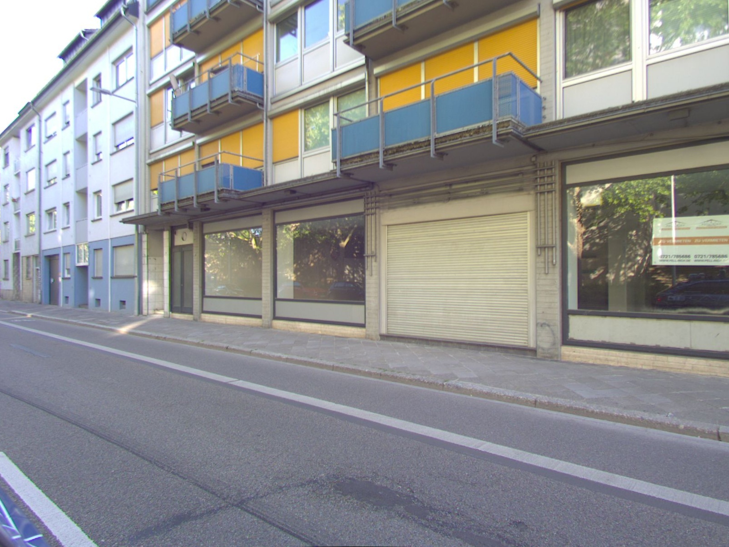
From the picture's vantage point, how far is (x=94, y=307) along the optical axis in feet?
73.2

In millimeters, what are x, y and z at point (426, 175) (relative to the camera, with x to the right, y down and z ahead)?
(1296, -2003, 9575)

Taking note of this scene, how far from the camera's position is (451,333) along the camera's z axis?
9330mm

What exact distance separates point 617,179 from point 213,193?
975cm

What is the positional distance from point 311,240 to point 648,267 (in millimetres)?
12336

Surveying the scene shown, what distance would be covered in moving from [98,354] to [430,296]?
7.24 metres

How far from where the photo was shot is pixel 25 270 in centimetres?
3112

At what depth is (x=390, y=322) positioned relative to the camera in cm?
1033

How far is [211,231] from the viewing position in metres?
15.3

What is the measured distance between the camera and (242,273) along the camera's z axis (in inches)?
667

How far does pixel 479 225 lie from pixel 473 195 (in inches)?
23.5

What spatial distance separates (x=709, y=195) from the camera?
11.1 m

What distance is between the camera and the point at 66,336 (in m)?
13.5

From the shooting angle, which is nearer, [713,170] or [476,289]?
[713,170]

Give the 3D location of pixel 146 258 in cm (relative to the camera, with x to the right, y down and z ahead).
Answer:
(-884, -59, 1827)

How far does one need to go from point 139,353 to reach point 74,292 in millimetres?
17971

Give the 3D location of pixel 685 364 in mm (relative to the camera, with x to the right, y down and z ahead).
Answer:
(4723, 1299, 6763)

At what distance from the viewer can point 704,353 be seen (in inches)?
262

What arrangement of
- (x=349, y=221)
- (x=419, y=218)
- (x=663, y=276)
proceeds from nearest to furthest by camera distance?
1. (x=419, y=218)
2. (x=349, y=221)
3. (x=663, y=276)

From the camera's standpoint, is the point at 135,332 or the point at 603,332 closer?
the point at 603,332

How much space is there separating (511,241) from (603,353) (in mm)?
2396

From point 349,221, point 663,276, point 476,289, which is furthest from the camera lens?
point 663,276

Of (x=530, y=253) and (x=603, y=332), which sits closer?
(x=603, y=332)
